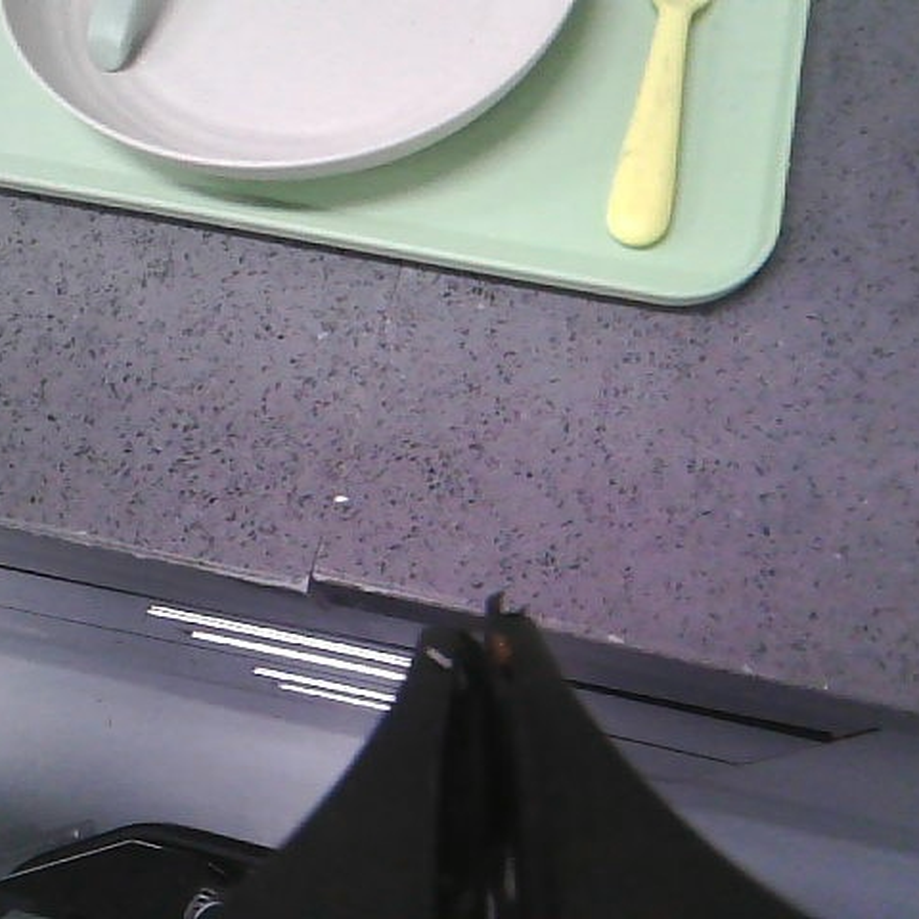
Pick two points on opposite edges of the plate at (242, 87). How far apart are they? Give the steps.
Real size ≈ 16.2 cm
Edge pixels: (48, 89), (510, 89)
Size in the image = 510 - 48 = 462 px
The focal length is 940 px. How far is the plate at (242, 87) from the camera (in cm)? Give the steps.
Depth = focal length * real size / size in the image = 940 * 16.2 / 462 = 33.0 cm
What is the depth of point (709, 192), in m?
0.34
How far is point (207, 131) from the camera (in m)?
0.36
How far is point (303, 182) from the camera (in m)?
0.35
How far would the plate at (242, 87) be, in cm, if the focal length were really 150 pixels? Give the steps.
Depth = focal length * real size / size in the image = 150 * 16.2 / 462 = 5.3 cm
